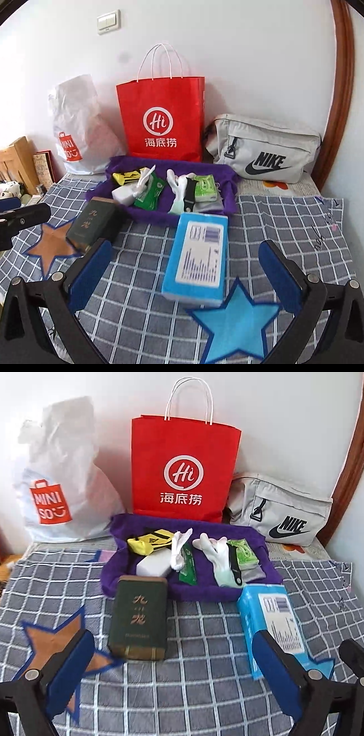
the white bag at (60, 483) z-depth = 0.310 m
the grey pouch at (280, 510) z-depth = 0.487 m
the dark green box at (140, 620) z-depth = 0.260 m
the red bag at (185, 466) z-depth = 0.412 m
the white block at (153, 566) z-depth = 0.371 m
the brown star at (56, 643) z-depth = 0.262 m
